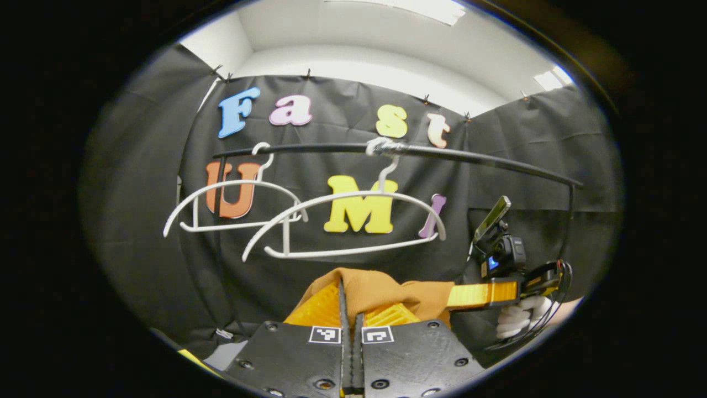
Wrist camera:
As the crow flies, point (x=241, y=110) to the rail at (x=420, y=151) is 88.2cm.
In this image, the depth of the rail at (x=420, y=151) is roughly 23.2cm.
In the depth comparison of point (x=437, y=273) and point (x=225, y=129), the closer one is point (x=225, y=129).
Point (x=241, y=110) has a depth from the camera of 62.6cm.
The camera is separated from point (x=399, y=234) by 89.1cm.
The estimated depth of point (x=334, y=234) from the camera is 79.7cm.
The distance between the lens and point (x=264, y=293) is 72.6cm.
The estimated distance from point (x=334, y=234) to point (x=399, y=234) is 33.5cm.
